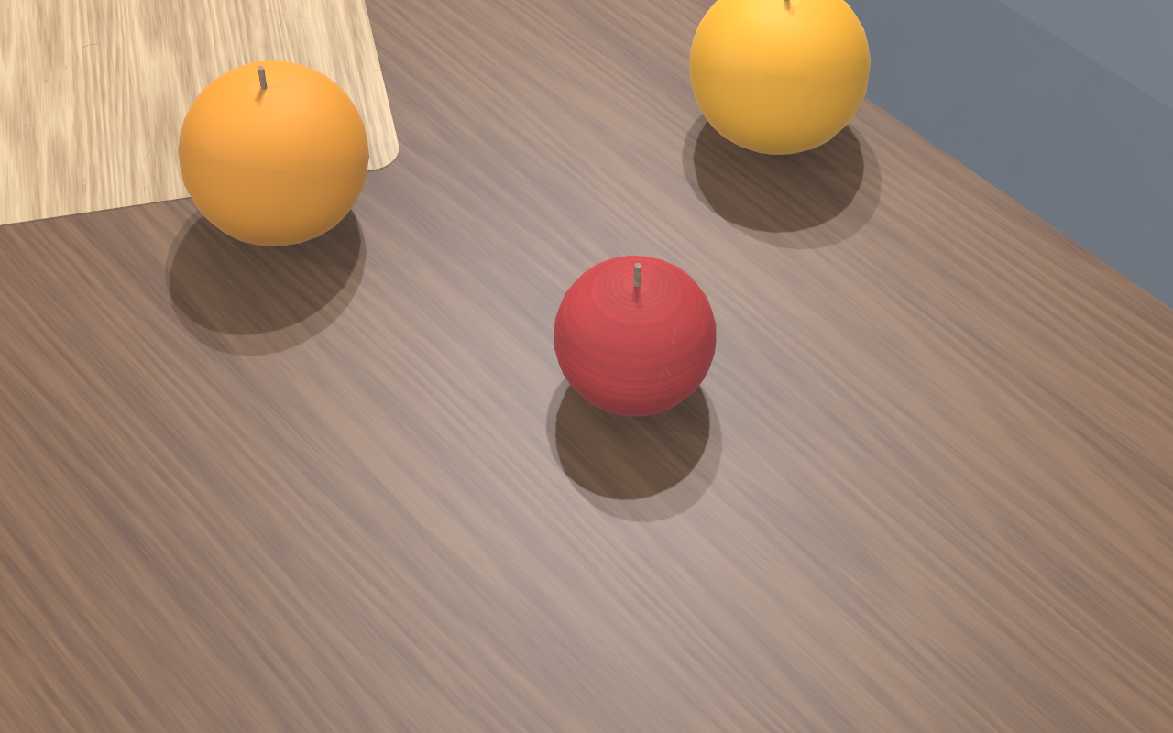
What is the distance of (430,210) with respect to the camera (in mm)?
803

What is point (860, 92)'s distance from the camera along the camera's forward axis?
797mm

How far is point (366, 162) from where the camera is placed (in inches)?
30.30

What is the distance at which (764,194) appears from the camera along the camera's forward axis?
31.92 inches

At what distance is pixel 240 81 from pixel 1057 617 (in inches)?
14.74

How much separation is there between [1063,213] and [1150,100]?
0.130m

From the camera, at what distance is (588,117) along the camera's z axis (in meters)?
0.842

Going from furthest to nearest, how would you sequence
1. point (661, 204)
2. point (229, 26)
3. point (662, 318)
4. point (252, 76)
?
1. point (229, 26)
2. point (661, 204)
3. point (252, 76)
4. point (662, 318)

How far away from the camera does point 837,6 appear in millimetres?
790

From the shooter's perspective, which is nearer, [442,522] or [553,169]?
[442,522]

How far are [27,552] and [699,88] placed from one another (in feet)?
1.090

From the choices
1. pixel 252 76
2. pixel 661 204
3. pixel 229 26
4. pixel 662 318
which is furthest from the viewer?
pixel 229 26

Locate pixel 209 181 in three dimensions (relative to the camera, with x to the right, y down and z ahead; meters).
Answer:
(-0.149, -0.073, 0.744)

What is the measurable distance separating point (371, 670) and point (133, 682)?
0.268 feet

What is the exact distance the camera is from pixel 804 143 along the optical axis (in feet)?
2.618

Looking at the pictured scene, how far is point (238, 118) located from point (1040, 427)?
0.334m

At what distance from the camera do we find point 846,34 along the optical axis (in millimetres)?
784

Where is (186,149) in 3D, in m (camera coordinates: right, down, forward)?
(-0.159, -0.086, 0.751)

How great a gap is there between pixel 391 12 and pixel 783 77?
0.698ft

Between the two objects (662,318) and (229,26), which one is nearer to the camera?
(662,318)

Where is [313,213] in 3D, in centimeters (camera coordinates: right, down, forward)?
(-10.9, -6.1, 75.3)

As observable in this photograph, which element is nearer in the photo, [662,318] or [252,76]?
[662,318]

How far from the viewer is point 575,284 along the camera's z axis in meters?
0.711
